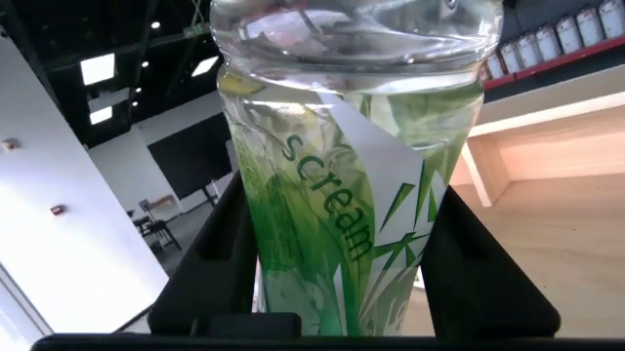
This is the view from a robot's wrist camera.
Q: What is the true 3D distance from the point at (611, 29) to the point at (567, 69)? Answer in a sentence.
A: As the crow flies, the point at (611, 29) to the point at (567, 69) is 0.24 m.
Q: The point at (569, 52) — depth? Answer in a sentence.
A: Relative to the camera, the point at (569, 52) sits at a depth of 1.55 m.
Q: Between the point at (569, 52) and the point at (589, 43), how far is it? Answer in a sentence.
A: The segment joining the point at (589, 43) and the point at (569, 52) has a length of 0.08 m.
